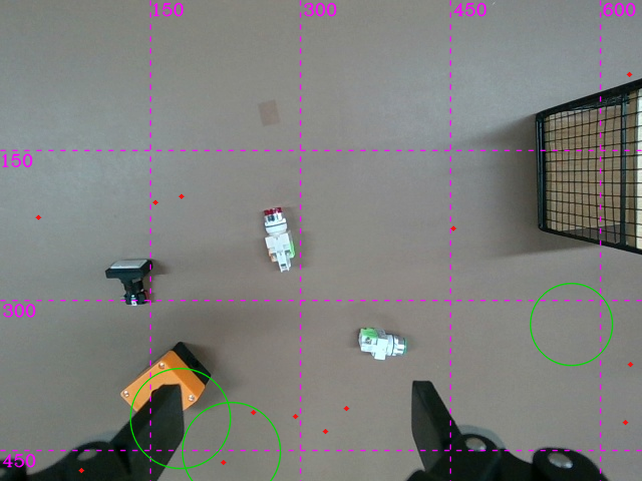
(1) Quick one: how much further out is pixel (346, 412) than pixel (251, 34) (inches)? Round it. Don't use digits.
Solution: Four inches
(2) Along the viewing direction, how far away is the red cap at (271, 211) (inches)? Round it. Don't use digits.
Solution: Twenty inches
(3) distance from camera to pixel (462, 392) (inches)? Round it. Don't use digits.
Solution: Twenty-three inches
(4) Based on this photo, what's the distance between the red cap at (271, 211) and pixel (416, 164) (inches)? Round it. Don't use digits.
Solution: Eight inches
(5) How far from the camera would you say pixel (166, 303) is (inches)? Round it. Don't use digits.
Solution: Twenty-two inches
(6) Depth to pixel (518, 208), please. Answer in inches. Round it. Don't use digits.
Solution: Twenty-one inches
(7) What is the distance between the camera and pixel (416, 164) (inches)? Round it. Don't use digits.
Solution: Twenty inches
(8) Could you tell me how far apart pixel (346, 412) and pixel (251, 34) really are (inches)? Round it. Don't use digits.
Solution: Twenty-one inches
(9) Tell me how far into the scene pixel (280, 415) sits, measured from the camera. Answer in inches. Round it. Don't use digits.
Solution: Twenty-three inches
